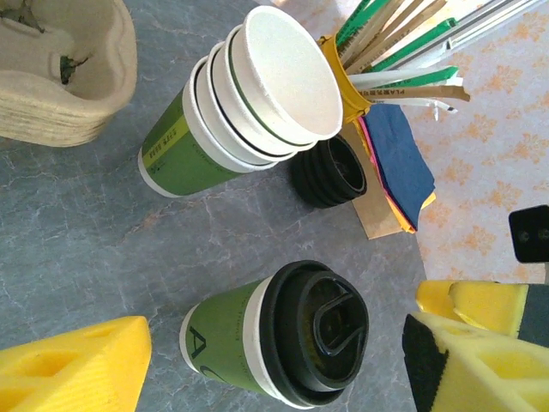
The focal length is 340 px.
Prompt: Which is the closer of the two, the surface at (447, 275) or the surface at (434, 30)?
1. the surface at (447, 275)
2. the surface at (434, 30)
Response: 2. the surface at (434, 30)

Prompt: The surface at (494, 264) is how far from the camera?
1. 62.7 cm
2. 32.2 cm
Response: 1. 62.7 cm

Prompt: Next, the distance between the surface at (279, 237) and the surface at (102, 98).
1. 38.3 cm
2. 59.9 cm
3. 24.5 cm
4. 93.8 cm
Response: 3. 24.5 cm

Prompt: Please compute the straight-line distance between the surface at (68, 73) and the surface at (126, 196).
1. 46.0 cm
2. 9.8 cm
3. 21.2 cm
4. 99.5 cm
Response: 2. 9.8 cm

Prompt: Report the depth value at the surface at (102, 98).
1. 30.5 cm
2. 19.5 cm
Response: 2. 19.5 cm

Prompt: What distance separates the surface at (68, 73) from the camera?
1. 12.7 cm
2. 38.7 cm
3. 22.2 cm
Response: 3. 22.2 cm

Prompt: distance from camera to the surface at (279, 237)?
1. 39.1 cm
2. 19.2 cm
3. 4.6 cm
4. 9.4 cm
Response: 1. 39.1 cm

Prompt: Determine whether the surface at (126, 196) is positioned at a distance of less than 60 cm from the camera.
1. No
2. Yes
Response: 2. Yes

